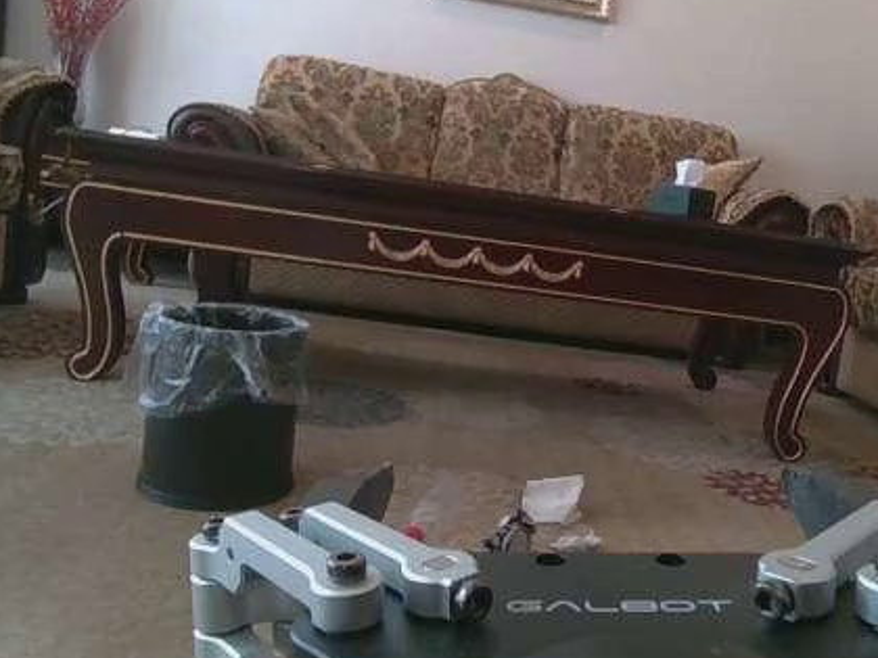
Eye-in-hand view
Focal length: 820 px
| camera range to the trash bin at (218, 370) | 1125 mm |
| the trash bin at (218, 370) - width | 215 mm |
